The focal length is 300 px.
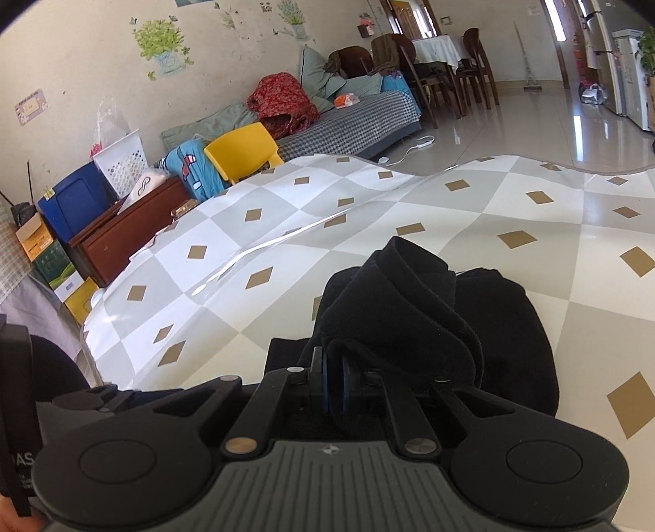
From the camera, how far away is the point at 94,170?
0.852m

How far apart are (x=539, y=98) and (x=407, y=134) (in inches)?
82.14

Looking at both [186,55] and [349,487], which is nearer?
[349,487]

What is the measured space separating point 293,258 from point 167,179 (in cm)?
78.9

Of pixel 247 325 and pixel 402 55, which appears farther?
pixel 402 55

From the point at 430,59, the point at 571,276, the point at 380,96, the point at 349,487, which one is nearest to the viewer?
the point at 349,487

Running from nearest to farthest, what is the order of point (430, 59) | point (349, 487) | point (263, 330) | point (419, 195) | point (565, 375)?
1. point (349, 487)
2. point (565, 375)
3. point (263, 330)
4. point (419, 195)
5. point (430, 59)

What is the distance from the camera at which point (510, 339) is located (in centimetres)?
20.7

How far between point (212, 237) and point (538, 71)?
4764 millimetres

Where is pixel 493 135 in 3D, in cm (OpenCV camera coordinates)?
(111.5, -101.5, 168.0)

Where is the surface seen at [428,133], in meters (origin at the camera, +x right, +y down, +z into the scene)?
(0.738, -1.126, 1.990)

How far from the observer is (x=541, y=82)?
2.804 metres

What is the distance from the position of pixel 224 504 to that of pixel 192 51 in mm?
2147

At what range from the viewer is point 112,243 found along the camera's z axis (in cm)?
81.3

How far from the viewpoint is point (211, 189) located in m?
0.973

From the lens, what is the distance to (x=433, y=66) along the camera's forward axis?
2.004 meters

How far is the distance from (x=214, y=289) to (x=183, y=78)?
161.4 cm

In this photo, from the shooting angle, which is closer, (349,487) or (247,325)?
(349,487)

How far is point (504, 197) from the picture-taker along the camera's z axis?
18.35 inches

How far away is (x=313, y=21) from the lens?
1980mm

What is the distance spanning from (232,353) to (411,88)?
239.4cm

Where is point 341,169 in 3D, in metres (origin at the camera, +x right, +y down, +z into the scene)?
(0.039, -0.366, 0.928)

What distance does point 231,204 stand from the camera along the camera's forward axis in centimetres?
84.5
